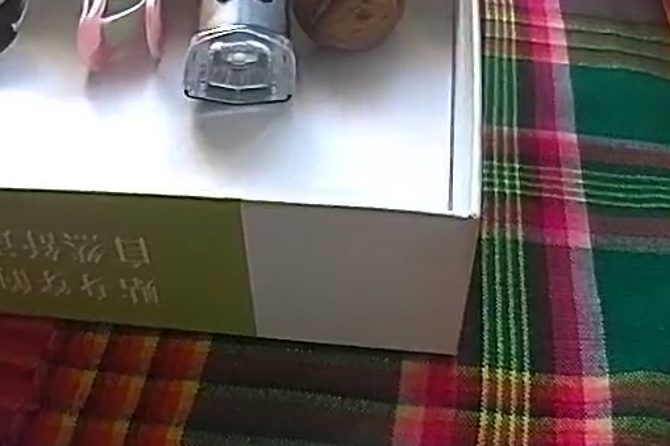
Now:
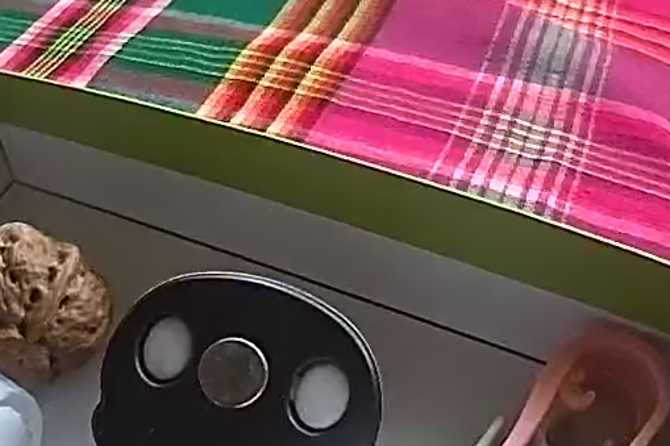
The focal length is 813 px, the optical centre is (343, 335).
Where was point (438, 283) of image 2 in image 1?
out of view
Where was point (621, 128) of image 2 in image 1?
out of view
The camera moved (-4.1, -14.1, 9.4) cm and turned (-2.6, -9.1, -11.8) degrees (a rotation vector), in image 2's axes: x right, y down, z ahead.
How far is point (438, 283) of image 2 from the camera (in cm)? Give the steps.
Match in image 1: out of view, so can't triangulate
Depth ~ 14.7 cm
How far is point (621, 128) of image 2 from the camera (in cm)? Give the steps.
Match in image 1: out of view, so can't triangulate
Depth ~ 19.6 cm
